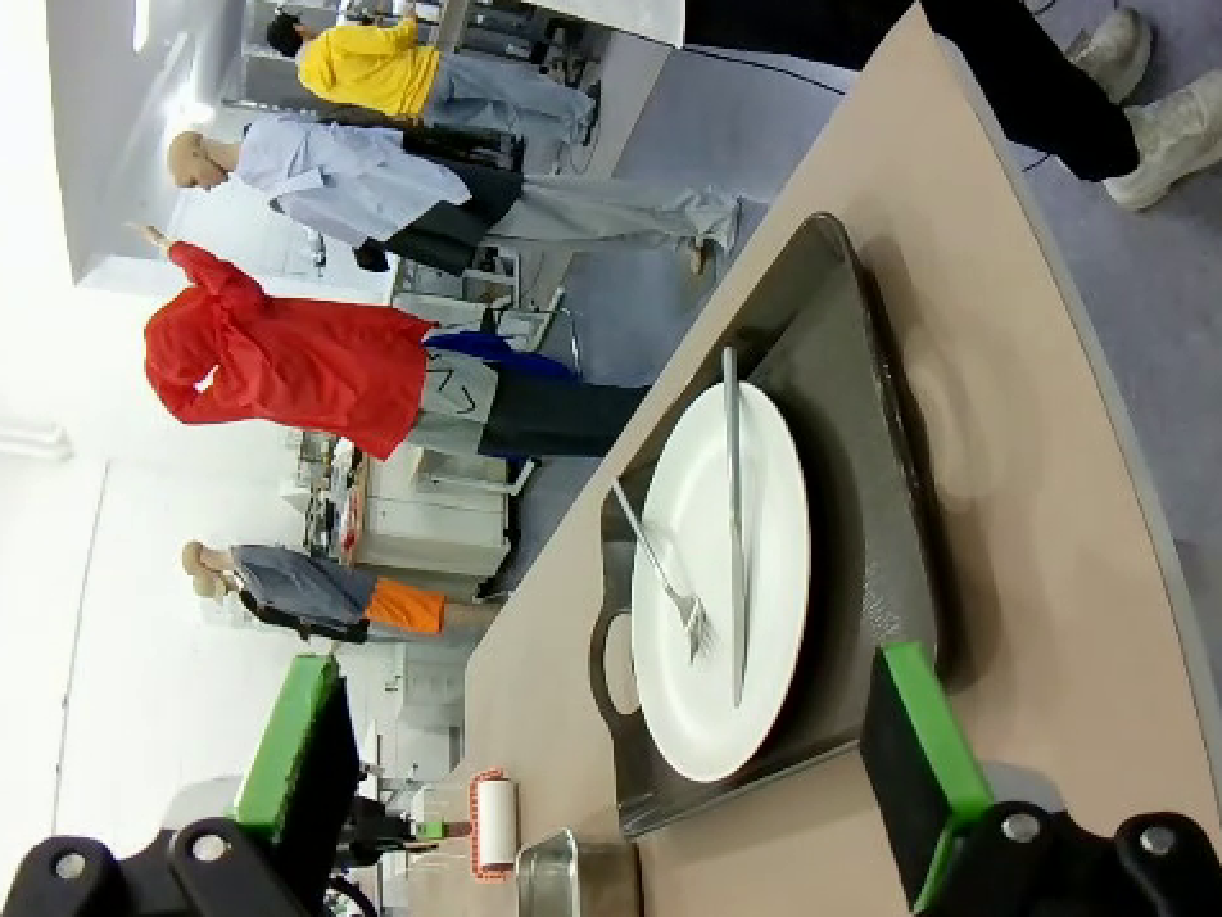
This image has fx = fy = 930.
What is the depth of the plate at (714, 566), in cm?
59.9
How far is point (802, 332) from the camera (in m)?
0.561
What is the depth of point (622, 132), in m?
3.830
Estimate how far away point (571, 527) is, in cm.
96.0
